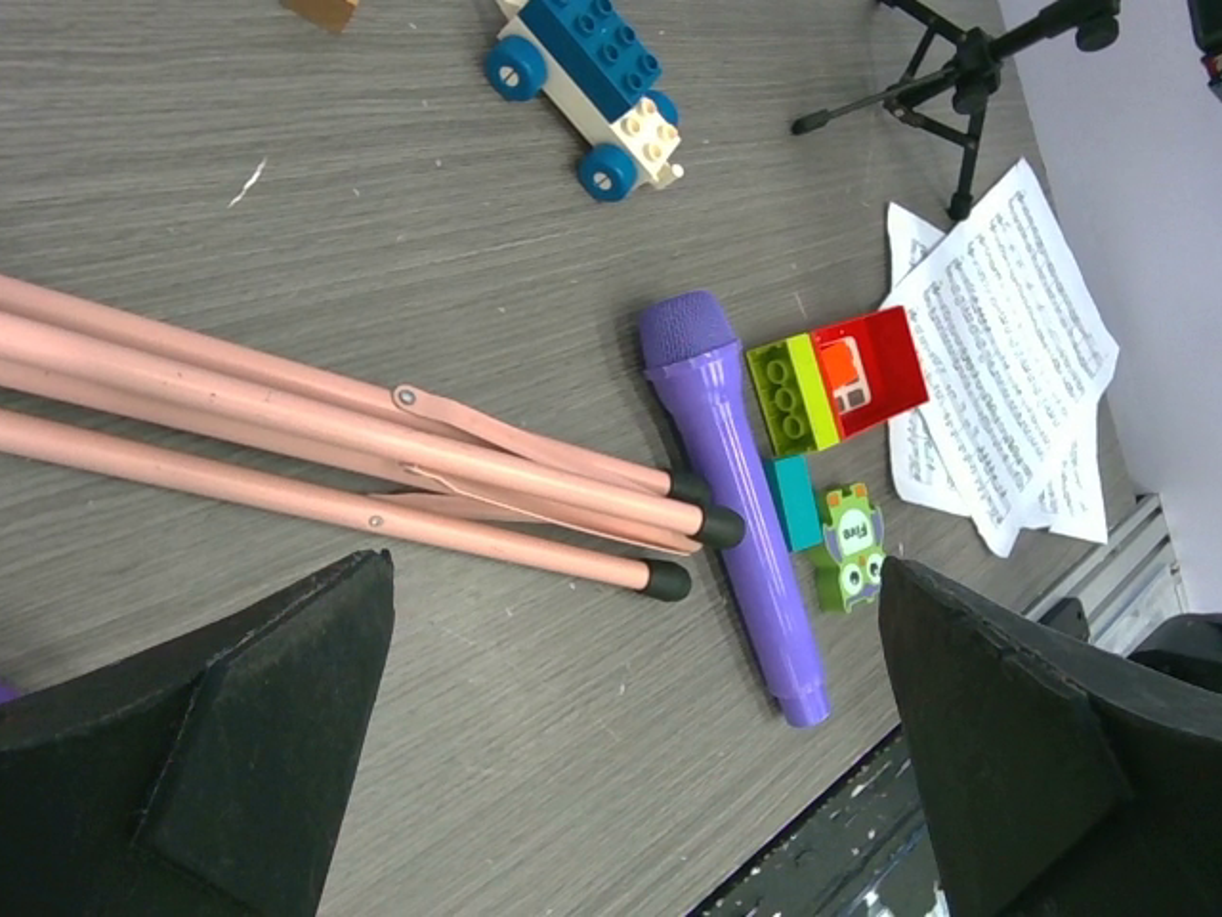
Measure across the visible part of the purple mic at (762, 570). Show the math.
True size ≈ 23.2 cm
Edges: (672, 299), (814, 725)
Apparent size = √((814 - 672)² + (725 - 299)²) = 449 px
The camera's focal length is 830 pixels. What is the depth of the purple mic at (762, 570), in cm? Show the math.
Depth = focal length × true size / apparent size = 830 × 23.2 / 449 = 42.9 cm
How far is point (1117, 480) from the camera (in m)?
0.745
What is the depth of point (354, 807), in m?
0.313
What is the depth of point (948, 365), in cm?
59.4
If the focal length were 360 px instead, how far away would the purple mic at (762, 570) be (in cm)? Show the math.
Depth = focal length × true size / apparent size = 360 × 23.2 / 449 = 18.6 cm
